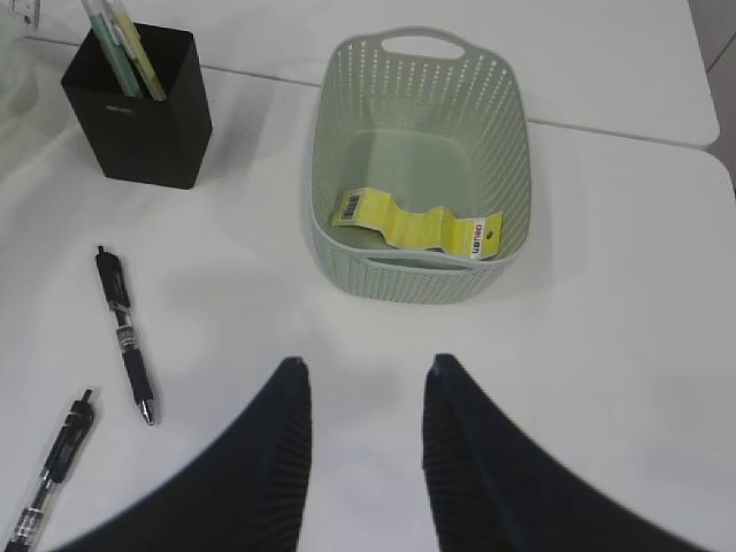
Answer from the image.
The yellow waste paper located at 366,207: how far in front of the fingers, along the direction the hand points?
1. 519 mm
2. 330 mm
2.
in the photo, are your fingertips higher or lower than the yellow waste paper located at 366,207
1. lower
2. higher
1.
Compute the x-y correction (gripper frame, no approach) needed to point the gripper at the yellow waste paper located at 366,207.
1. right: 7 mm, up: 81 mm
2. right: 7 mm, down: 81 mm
2.
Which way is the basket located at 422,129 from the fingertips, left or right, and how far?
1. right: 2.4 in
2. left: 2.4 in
1.
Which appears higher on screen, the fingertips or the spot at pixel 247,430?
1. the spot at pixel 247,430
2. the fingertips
2.
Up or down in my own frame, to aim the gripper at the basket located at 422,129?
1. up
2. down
2.
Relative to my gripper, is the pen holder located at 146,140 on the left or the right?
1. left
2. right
1.
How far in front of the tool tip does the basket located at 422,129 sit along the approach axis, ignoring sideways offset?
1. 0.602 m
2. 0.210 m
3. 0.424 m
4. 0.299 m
3.
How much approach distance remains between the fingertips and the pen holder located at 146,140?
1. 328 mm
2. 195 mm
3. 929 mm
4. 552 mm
1.
